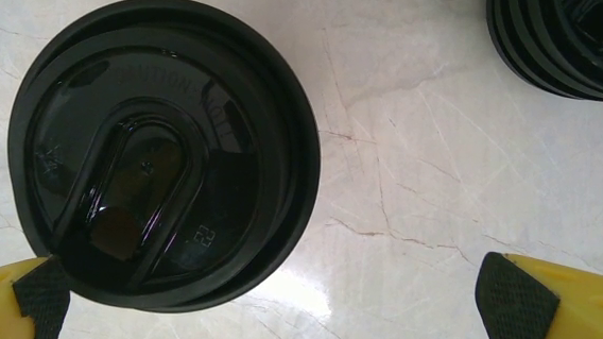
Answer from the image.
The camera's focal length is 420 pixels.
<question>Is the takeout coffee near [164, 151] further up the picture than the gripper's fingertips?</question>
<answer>yes</answer>
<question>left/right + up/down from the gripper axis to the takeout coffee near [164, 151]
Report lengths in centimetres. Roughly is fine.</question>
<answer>3 to the left and 2 up</answer>
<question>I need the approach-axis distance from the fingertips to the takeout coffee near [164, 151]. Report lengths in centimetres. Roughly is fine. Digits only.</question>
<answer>2</answer>
